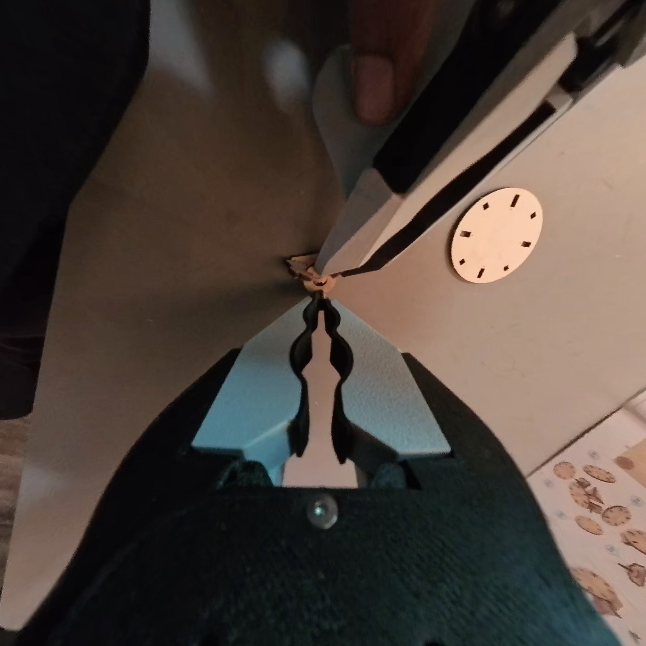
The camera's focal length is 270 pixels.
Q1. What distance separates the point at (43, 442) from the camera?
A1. 185 mm

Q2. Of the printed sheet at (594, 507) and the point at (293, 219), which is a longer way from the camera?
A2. the printed sheet at (594, 507)

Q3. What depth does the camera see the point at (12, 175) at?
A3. 103 mm

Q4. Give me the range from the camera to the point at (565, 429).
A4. 267 mm

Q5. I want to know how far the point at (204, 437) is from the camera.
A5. 66 mm

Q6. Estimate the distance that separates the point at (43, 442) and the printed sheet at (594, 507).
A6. 468 mm

